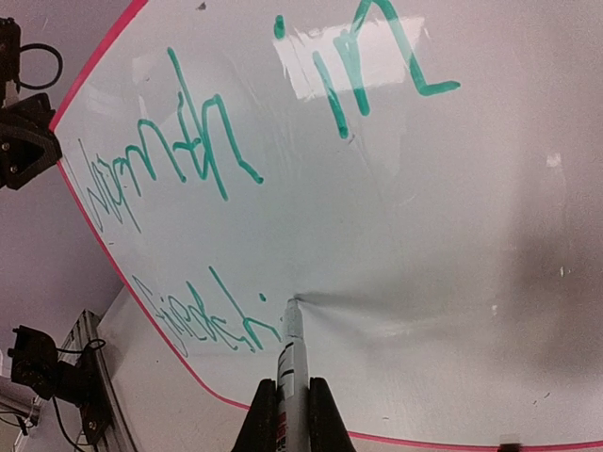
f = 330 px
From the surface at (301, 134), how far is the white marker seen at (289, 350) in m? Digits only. 0.073
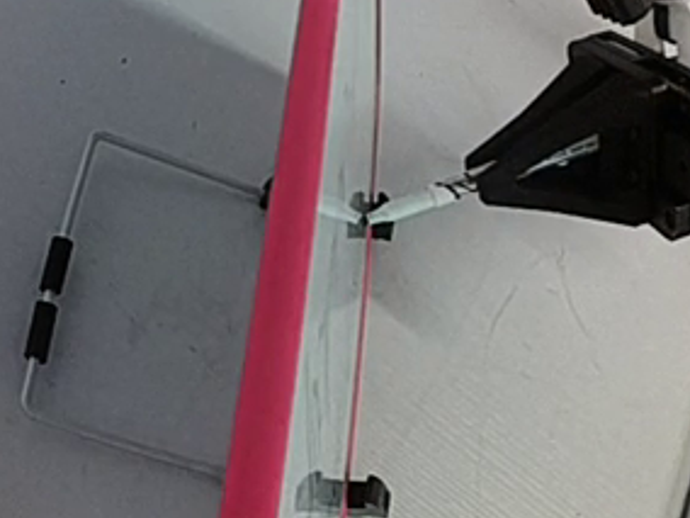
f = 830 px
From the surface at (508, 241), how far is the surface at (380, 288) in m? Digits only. 0.105
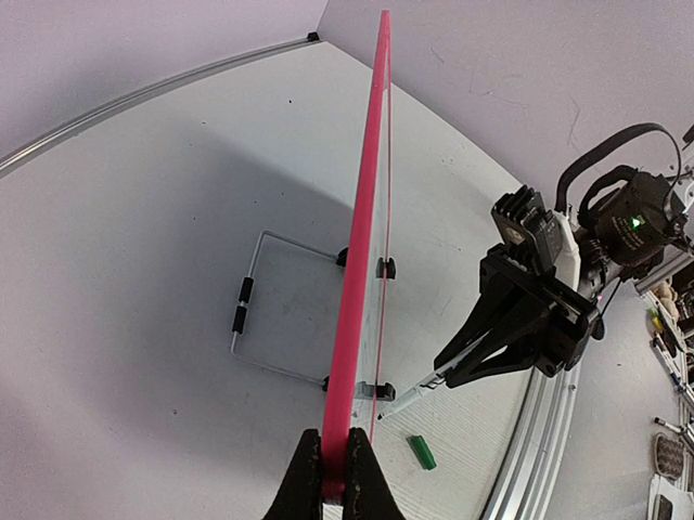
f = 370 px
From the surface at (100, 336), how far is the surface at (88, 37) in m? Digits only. 0.396
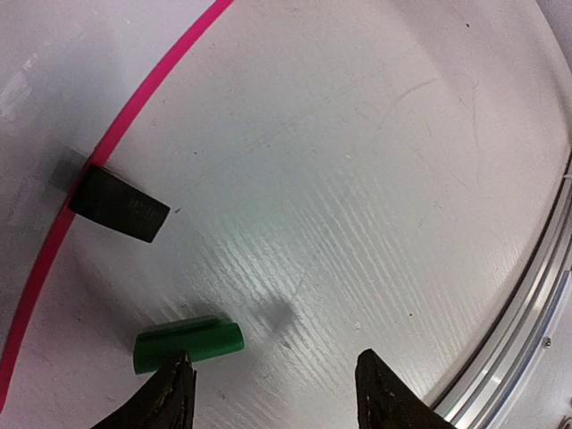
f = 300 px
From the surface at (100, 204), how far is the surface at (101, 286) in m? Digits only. 0.044
